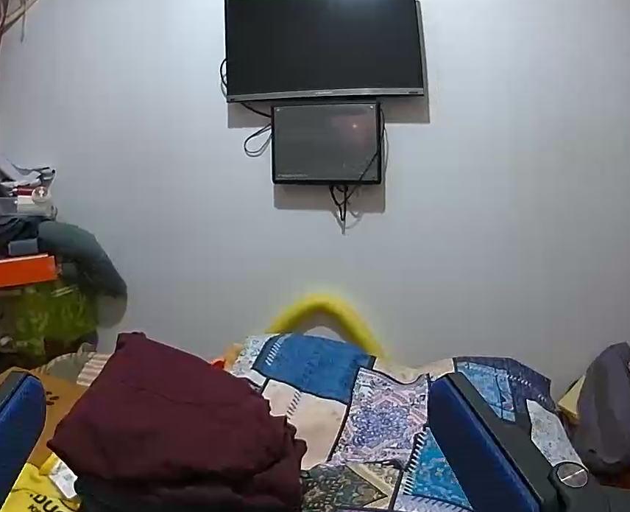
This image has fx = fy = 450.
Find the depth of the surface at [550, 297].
1.568 metres

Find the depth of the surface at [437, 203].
1.586 metres

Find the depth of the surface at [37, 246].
1.418 metres

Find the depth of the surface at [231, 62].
1.541 metres

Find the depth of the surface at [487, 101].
1.492 metres

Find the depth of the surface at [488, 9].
1.426 metres

